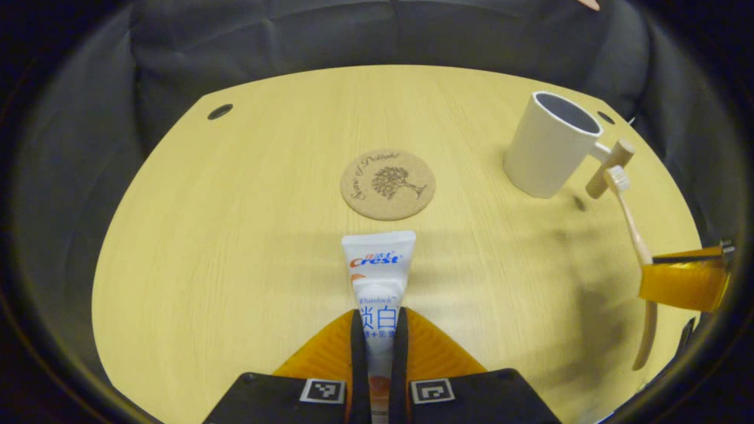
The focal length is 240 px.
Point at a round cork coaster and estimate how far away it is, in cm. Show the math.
Location: (388, 178)
Edges: (340, 184), (434, 184)
Size in pixels = 434 − 340 = 94 px
Real size ≈ 9.7 cm
Distance = focal length × real size ÷ size in pixels = 240 × 9.7 ÷ 94 = 24.8 cm
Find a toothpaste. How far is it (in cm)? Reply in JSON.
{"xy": [377, 252], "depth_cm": 16.1}
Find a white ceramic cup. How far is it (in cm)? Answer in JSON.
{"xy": [557, 133], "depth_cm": 16.6}
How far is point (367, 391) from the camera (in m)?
0.066
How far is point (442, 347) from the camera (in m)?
0.097
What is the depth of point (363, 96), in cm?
36.6
